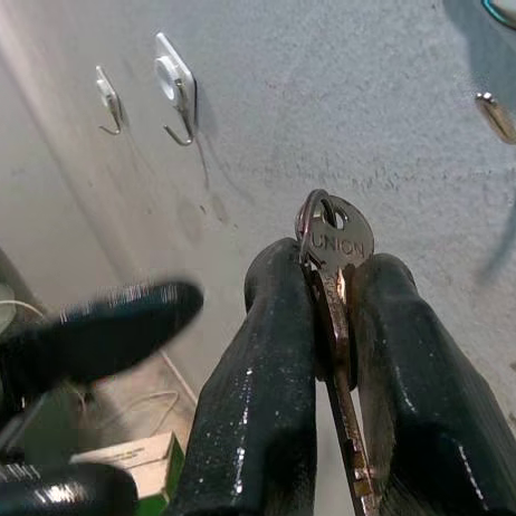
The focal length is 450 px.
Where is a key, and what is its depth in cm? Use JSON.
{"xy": [334, 233], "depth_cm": 11.0}
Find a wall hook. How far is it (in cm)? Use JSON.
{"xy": [178, 83], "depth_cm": 28.6}
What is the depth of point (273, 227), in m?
0.283
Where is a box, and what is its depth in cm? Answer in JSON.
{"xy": [152, 460], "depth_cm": 98.9}
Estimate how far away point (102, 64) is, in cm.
46.6
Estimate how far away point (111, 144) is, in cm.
61.1
